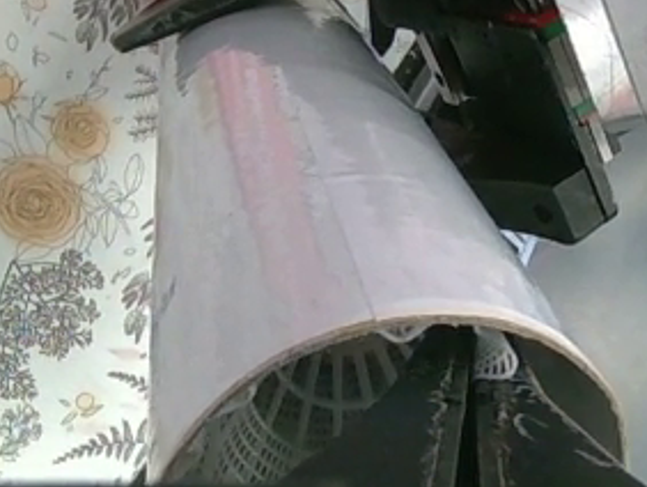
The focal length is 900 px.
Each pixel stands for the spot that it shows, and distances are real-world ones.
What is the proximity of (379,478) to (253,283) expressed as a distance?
50mm

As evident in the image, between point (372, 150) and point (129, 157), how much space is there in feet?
1.02

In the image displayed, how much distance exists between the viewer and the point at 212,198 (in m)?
0.16

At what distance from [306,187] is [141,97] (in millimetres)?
336

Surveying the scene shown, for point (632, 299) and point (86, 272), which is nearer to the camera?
point (86, 272)

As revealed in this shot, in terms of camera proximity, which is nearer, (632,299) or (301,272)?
(301,272)

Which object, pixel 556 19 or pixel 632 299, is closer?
pixel 556 19

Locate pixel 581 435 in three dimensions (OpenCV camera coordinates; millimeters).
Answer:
(27, 20, 92)

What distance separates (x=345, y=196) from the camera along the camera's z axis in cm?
14.2

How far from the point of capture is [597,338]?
0.63 m

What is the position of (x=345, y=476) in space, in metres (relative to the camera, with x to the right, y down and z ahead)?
(0.002, 0.022, 0.085)

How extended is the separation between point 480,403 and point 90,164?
1.192ft

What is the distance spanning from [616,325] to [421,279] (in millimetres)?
567

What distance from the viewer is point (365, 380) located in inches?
6.28

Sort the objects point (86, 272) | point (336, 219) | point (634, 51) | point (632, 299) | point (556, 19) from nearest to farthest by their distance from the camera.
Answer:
point (336, 219) → point (634, 51) → point (556, 19) → point (86, 272) → point (632, 299)

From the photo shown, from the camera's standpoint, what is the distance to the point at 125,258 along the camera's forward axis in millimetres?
440

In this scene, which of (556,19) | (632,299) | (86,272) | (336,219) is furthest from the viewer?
(632,299)

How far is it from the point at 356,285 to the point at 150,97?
0.37m

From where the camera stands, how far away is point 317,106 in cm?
17.7

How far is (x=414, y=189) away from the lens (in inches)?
5.82

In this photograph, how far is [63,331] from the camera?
16.34 inches

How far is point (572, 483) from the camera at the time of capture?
79 millimetres

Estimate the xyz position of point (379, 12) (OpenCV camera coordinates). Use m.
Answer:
(0.018, -0.073, 0.281)
